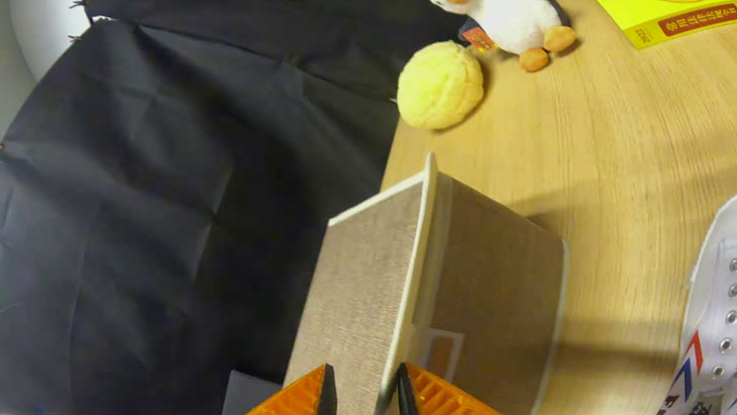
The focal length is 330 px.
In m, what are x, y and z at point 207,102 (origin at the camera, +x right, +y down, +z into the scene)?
(-0.535, -0.414, 0.967)

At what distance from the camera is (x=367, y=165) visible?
3.600 ft

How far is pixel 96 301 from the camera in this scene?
0.741 metres

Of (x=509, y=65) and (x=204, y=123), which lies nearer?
(x=509, y=65)

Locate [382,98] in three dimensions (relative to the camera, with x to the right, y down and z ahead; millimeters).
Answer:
(48, -430, 1082)

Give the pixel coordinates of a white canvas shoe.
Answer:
(725, 330)

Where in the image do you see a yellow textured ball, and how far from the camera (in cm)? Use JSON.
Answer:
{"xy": [439, 87], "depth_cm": 47.2}

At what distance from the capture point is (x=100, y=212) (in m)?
0.794

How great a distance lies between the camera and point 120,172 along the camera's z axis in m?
0.838

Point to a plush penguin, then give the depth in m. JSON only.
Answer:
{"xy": [504, 8], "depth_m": 0.343}

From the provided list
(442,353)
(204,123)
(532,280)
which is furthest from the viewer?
(204,123)

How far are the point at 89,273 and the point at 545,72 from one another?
1.267m

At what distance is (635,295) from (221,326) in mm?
1041

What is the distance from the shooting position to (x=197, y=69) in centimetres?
94.4

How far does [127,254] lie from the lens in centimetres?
81.4

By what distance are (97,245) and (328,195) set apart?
2.634 feet

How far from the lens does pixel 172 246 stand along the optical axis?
879 mm

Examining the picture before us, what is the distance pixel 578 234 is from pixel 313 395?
11.26 inches

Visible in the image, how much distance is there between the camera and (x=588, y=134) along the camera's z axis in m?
0.298

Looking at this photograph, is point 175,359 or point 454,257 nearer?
point 454,257
